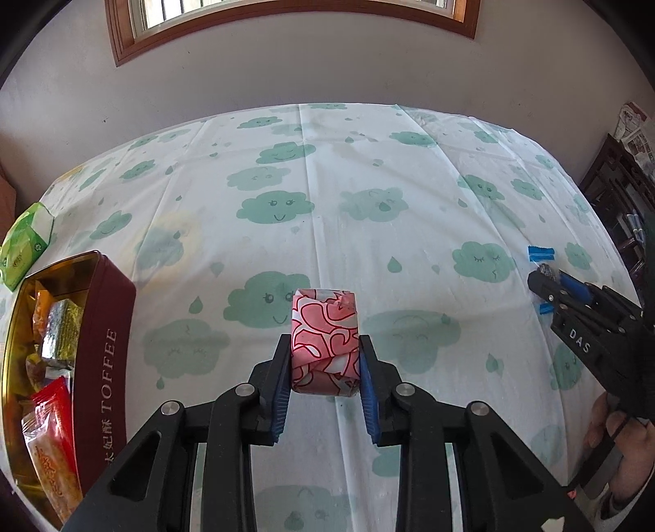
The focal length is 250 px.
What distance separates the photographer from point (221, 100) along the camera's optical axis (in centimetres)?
80.0

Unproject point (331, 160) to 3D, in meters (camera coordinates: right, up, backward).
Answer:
(0.006, 0.131, -0.260)

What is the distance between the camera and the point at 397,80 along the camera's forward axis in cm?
79.2

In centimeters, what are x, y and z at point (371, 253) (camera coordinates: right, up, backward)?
(3.5, 1.8, -19.2)

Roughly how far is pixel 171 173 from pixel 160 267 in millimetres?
156

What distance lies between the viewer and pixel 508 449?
0.042 m

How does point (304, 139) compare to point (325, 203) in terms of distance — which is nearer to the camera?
point (325, 203)

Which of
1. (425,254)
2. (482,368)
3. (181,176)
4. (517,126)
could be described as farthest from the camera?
(517,126)

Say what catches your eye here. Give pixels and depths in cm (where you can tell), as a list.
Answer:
- pink-and-red wrapped snack (324, 327): 10.3 cm
- green packet (27, 242)

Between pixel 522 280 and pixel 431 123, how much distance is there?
30.9cm

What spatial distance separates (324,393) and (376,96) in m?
1.139

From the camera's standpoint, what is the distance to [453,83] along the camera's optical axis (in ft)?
2.537

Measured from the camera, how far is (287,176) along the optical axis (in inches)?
9.61

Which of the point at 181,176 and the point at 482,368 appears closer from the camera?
the point at 482,368

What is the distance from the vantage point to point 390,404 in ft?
0.222

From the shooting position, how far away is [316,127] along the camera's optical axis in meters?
0.309

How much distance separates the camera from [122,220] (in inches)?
8.63

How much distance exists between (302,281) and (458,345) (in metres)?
0.119
